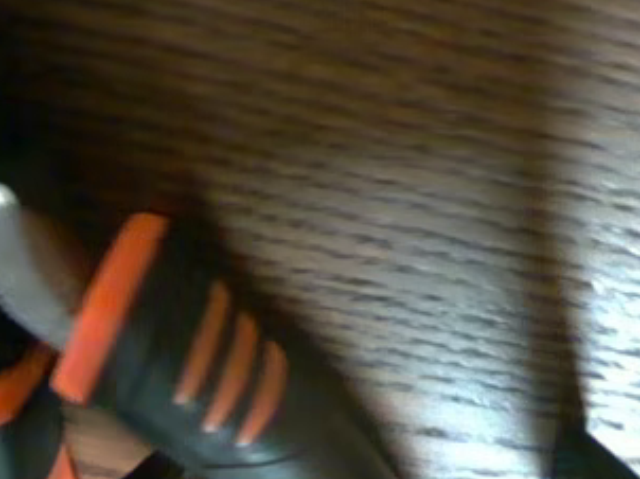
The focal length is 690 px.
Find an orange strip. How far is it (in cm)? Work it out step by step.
Pixel: (107, 302)
Edge pixels: (64, 398), (147, 215)
Size in the image = √((147 − 64)² + (398 − 215)²) = 201 px
Actual size ≈ 1.9 cm
Depth = focal length × actual size / size in the image = 690 × 1.9 / 201 = 6.5 cm
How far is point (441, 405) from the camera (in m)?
0.091
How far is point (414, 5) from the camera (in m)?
0.065
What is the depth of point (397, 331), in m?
0.085
